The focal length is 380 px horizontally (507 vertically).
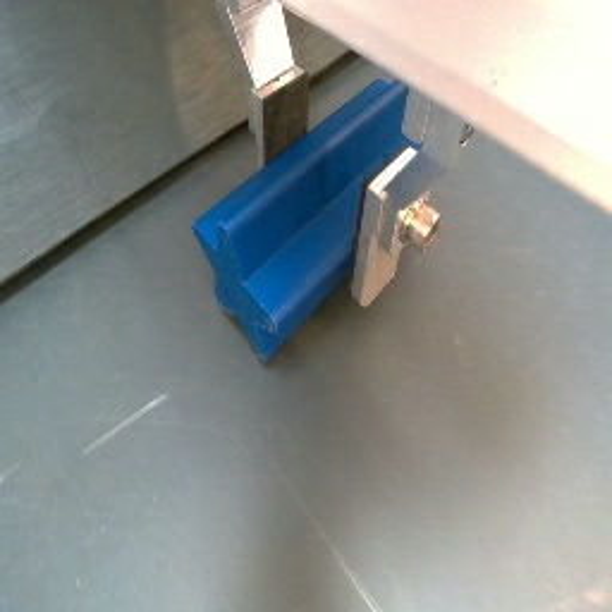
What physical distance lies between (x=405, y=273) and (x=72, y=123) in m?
0.147

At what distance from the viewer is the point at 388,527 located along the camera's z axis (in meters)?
0.117

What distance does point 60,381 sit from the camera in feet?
0.446

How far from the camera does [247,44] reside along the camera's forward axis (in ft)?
0.426

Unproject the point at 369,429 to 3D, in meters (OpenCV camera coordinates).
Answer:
(0.025, 0.031, 0.130)

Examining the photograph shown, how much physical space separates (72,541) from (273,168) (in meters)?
0.111

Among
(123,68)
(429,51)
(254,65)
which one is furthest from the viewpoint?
(123,68)

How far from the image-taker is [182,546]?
113mm

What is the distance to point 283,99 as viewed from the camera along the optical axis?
0.142m

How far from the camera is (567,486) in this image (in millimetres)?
123

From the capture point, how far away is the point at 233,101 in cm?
18.9

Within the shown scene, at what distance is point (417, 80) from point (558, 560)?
11.4 centimetres

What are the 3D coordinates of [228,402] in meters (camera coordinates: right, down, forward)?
(-0.025, 0.025, 0.134)

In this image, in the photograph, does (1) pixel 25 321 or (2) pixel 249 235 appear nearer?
(2) pixel 249 235

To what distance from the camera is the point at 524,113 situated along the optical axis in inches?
2.40

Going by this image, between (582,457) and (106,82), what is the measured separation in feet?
0.700

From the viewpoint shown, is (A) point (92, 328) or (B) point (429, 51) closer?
(B) point (429, 51)

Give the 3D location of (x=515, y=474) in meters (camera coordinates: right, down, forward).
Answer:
(0.072, 0.042, 0.124)

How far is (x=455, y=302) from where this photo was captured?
0.155 metres

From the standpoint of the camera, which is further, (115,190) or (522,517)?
(115,190)

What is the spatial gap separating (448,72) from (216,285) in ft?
0.327

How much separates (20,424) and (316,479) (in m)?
0.103

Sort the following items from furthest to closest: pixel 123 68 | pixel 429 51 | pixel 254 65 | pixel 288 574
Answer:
1. pixel 123 68
2. pixel 254 65
3. pixel 288 574
4. pixel 429 51
